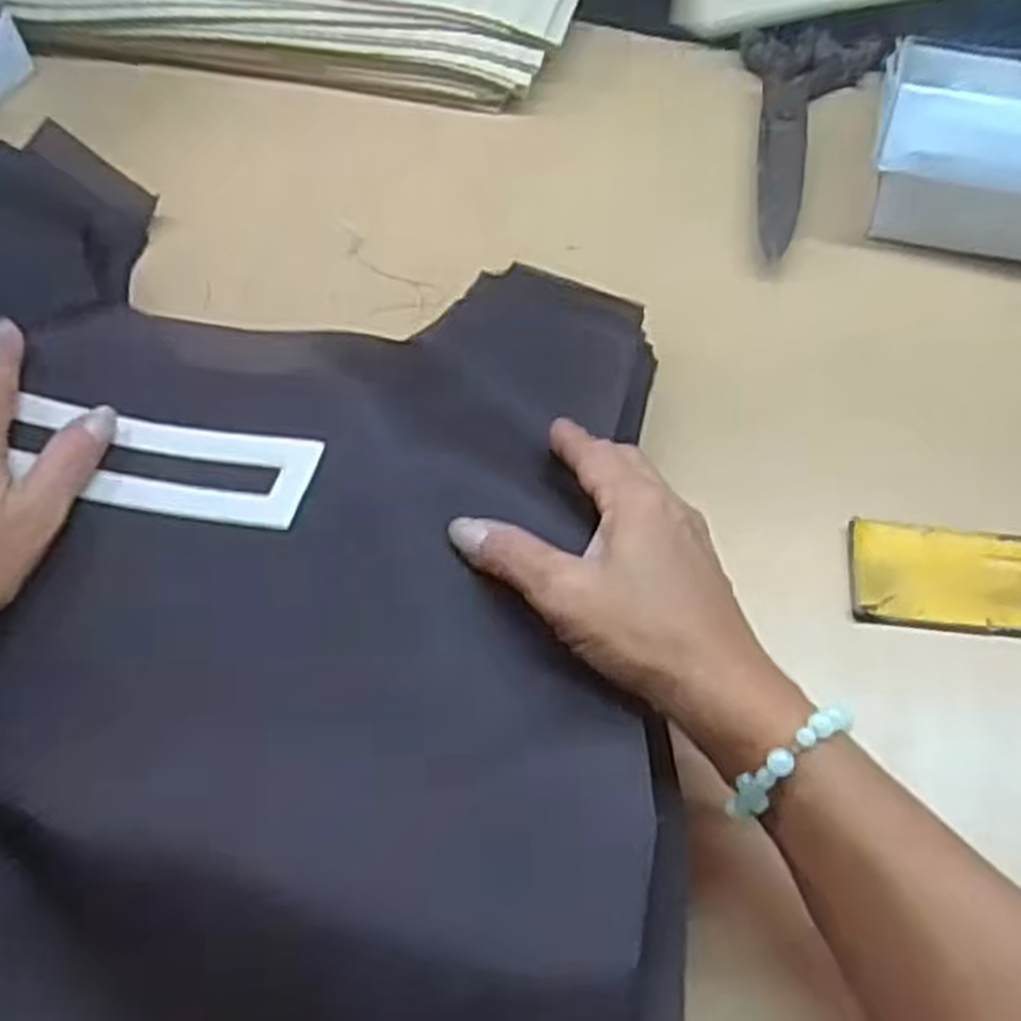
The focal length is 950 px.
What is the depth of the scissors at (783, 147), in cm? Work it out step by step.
Edges: (885, 37), (767, 266)
Actual size parallel to the image plane ≈ 14.3 cm
Size in pixels = √((885 − 767)² + (266 − 37)²) = 258 px
Distance = focal length × actual size / size in pixels = 950 × 14.3 / 258 = 52.7 cm
